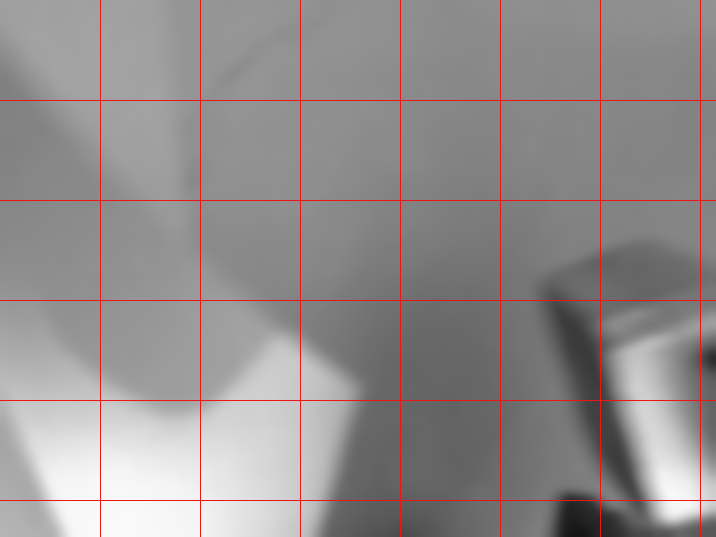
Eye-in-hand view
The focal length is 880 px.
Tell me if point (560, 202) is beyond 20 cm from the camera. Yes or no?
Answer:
Yes
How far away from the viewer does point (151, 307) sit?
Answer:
Roughly 15.0 cm.
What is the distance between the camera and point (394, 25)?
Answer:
Depth: 18.7 cm.
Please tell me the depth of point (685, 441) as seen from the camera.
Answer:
It's 14.2 cm away.
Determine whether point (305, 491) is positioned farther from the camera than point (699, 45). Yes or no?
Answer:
No
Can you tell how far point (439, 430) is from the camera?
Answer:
I'd estimate 21.5 cm.
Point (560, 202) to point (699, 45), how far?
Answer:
The distance is about 8.8 cm.
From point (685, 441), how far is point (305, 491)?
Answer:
Looks like 7.7 cm.
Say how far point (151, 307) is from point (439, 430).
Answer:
9.1 cm
